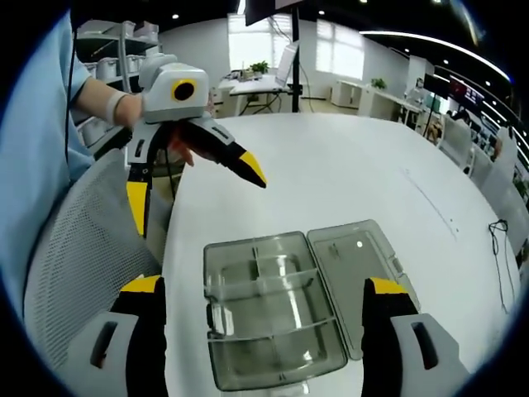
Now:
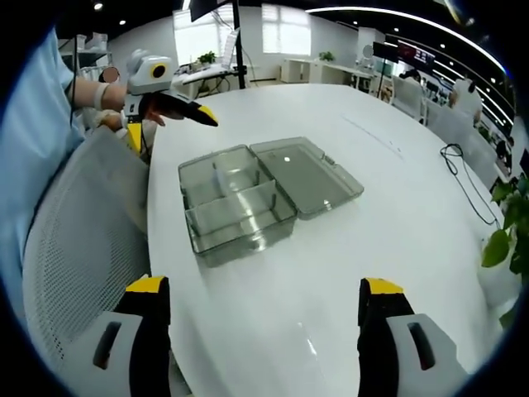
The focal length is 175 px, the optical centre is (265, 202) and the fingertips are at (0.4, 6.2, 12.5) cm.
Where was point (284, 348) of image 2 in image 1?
out of view
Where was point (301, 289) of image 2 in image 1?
out of view
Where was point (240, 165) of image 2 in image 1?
[290, 251]
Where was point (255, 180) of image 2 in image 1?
[306, 283]
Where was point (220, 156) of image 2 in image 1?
[264, 243]
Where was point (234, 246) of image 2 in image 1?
[268, 389]
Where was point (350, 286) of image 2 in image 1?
out of view
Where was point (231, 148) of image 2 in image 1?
[282, 234]
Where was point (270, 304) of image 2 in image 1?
out of view
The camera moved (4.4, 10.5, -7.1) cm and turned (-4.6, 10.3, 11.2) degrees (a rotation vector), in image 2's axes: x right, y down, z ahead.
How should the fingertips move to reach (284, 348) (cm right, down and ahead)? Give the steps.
Match in image 1: out of view, so can't triangulate
Depth by eye ~ 12.8 cm
Right of the camera ~ 2.0 cm
Down from the camera ~ 14.4 cm
From the fingertips = (right, down, depth) - fingertips = (2.0, 14.4, 12.8) - (0.4, 6.2, 12.5) = (1.6, 8.2, 0.3) cm
Is that point where the fingertips would close? no
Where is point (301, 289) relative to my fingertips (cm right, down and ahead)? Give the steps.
Match in image 1: out of view, so can't triangulate
Depth by eye ~ 17.1 cm
Right of the camera ~ 3.9 cm
Down from the camera ~ 9.4 cm
From the fingertips = (right, down, depth) - fingertips = (3.9, 9.4, 17.1) - (0.4, 6.2, 12.5) = (3.5, 3.2, 4.6) cm
Is that point where the fingertips would close? no
